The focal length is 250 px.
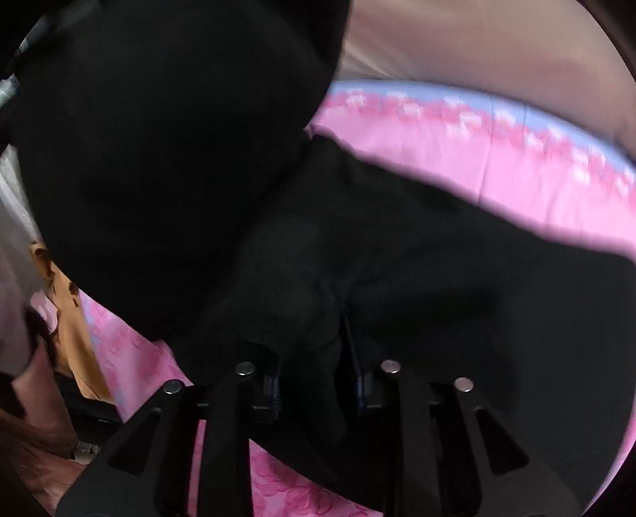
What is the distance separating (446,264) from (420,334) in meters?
0.04

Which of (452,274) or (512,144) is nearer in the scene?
(452,274)

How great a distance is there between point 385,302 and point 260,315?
0.07 meters

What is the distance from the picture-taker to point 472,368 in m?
0.10

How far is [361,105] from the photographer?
11.93 inches

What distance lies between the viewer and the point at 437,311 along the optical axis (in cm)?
11.6

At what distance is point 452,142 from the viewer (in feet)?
0.68

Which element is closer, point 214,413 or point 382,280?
point 214,413

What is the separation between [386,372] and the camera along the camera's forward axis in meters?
0.07

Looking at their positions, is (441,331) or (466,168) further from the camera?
(466,168)

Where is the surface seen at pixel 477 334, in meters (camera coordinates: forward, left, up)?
(0.103, -0.084, -0.040)

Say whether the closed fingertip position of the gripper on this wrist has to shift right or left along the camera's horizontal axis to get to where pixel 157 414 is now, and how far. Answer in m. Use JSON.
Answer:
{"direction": "left", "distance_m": 0.048}

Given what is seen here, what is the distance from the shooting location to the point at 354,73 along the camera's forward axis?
1.331 ft

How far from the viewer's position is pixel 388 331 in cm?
11.8

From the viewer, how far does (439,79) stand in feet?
1.03

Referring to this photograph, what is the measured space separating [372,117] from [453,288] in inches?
9.73

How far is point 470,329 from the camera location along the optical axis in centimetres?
10.6

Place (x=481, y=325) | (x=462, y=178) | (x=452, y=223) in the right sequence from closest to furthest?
(x=481, y=325), (x=452, y=223), (x=462, y=178)

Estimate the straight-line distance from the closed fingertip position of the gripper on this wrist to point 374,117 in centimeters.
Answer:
26.9

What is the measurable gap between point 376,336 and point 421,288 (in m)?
0.04

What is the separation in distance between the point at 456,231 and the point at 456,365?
0.09 meters

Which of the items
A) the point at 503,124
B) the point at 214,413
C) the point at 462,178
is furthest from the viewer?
the point at 503,124

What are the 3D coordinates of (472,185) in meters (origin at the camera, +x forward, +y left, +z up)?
(0.164, -0.127, 0.060)

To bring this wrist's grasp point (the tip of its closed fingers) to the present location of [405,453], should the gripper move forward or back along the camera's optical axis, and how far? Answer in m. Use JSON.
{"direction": "back", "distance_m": 0.090}

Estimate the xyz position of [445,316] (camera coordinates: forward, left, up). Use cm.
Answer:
(11.4, -6.8, -3.1)

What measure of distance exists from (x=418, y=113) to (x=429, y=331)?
11.13 inches

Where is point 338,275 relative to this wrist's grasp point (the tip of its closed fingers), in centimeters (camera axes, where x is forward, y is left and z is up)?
(0.3, -1.0, 2.8)
